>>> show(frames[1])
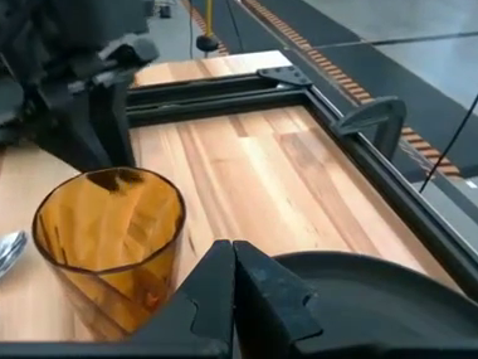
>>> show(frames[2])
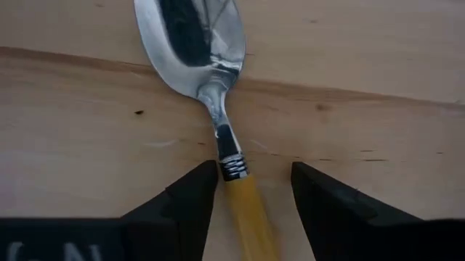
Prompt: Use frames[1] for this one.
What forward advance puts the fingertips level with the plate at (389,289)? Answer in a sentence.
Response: That'd be 6.5 inches.

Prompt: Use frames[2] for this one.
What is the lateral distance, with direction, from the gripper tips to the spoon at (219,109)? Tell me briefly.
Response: Estimate: 0.6 inches left.

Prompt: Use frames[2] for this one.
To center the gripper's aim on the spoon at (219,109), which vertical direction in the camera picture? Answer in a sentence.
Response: Shift up.

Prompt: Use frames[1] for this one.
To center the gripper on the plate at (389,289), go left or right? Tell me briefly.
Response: Right for the plate at (389,289).

